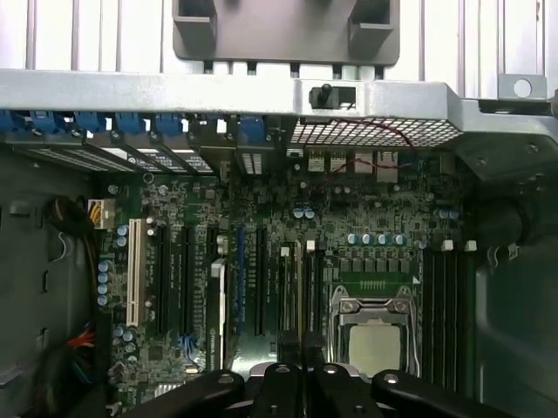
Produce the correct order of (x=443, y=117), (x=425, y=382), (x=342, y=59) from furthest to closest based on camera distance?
(x=342, y=59), (x=443, y=117), (x=425, y=382)

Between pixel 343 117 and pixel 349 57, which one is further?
pixel 349 57

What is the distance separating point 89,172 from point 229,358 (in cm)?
18.3

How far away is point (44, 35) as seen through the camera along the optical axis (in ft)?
1.01

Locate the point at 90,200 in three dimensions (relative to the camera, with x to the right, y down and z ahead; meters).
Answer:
(-0.145, -0.010, 0.265)

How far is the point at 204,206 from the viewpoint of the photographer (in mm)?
293

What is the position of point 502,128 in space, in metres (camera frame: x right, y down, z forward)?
(0.109, -0.042, 0.165)

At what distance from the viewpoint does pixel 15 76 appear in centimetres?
13.9

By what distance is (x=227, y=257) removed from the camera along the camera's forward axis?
0.22m

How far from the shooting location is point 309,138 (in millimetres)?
245

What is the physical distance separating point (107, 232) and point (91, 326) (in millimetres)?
75

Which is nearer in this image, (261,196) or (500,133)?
(500,133)

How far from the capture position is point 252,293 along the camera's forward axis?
0.29m

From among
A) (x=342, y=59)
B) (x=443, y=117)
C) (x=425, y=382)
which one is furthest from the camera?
(x=342, y=59)

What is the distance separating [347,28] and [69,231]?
28.6 cm

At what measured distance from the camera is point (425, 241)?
0.30 metres

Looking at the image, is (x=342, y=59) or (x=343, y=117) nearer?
(x=343, y=117)

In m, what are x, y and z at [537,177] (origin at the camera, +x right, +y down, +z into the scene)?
(0.165, -0.023, 0.216)

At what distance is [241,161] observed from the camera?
0.23 meters

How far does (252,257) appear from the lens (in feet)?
0.96

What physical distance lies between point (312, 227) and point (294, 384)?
0.646 feet

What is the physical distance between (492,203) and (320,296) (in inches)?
6.24

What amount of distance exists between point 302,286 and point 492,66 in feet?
0.91
